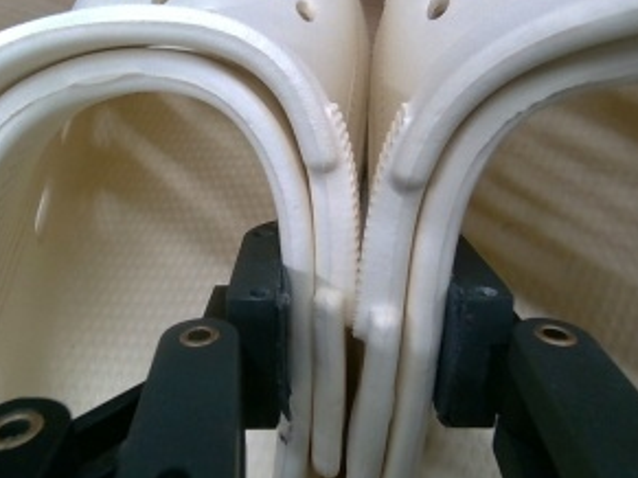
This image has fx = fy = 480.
The scene depth at the point at (294,441) is 9.0 centimetres.
Seen from the camera, the point at (207,38) lies at a depth of 7.9 centimetres.
Measured from the camera, the closer of the point at (573,128) and the point at (294,90) is the point at (294,90).
The range from the camera to the point at (345,176) is 8.3 centimetres.
Seen from the camera, the point at (97,279) lies at a depth of 18.2 centimetres.
The distance of the point at (345,176) from the point at (294,90) is about 1.7 centimetres.
The point at (220,220) is at a depth of 18.2 centimetres.
